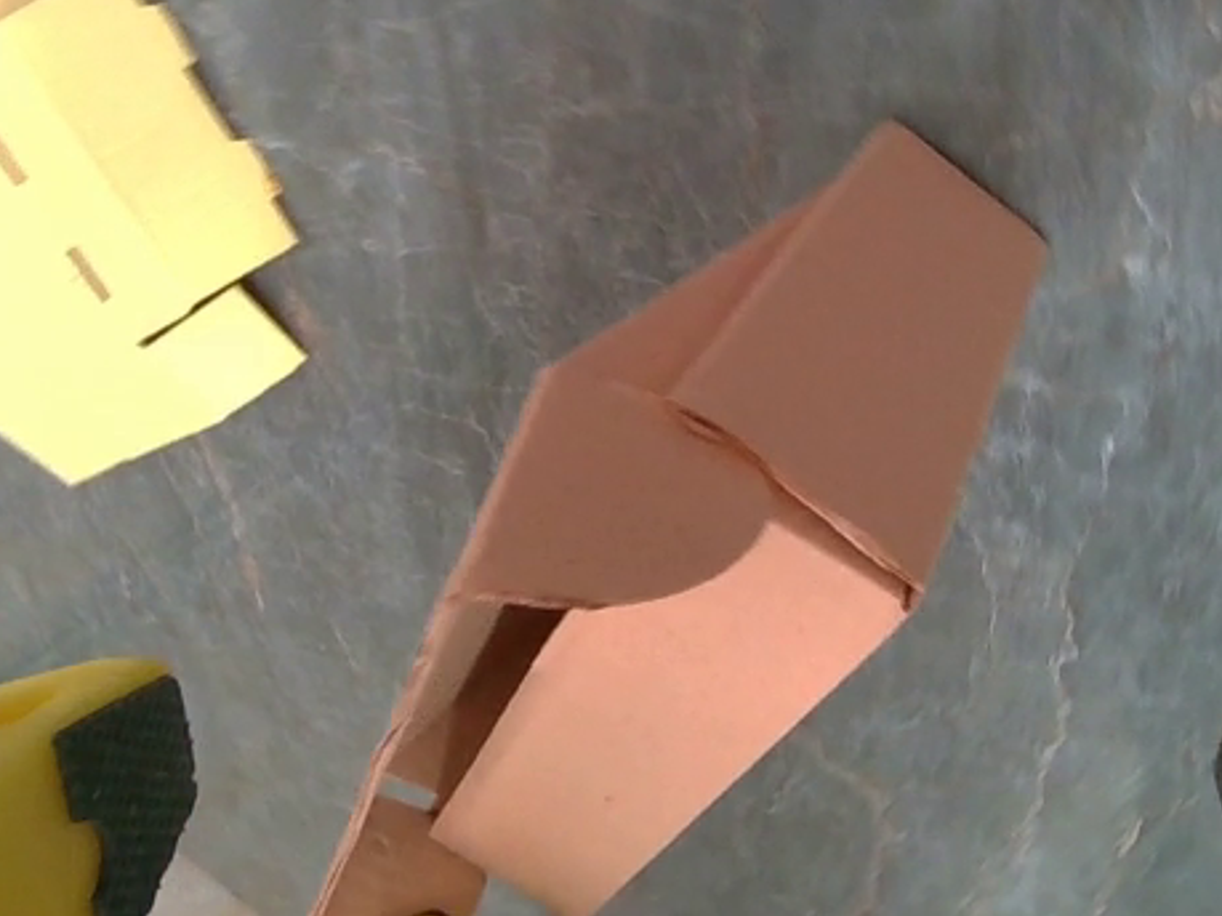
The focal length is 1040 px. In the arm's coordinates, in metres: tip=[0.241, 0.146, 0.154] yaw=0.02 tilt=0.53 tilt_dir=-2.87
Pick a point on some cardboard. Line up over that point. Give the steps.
Cardboard: pixel (717, 512)
Spot straight below the gripper: (1076, 143)
Offset right in the picture ≈ -0.015 m
Offset up in the picture ≈ -0.009 m
Picture right, in the arm's axes = (cos(yaw), sin(yaw)) = (cos(0.02), sin(0.02)) = (1.000, 0.020)
Picture up, in the arm's axes = (-sin(yaw), cos(yaw)) = (-0.020, 1.000)
Move = offset right × picture right + offset up × picture up = -0.015 × (1.000, 0.020) + (-0.009) × (-0.020, 1.000) = (-0.015, -0.009) m
New position = tip + move = (0.241, 0.146) + (-0.015, -0.009) = (0.226, 0.137) m
Distance to move = √((-0.015)² + (-0.009)²) = 0.017 m
Lined up before the move (within 0.02 m)? 0.017 < 0.02, so yes
